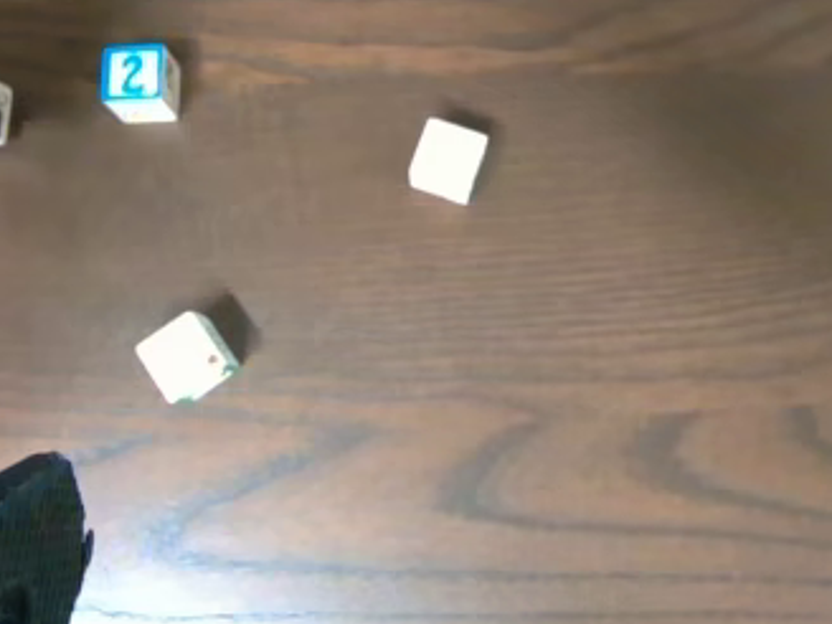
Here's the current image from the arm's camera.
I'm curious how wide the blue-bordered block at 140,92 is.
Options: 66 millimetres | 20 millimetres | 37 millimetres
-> 37 millimetres
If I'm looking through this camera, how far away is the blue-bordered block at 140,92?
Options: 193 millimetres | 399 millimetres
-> 399 millimetres
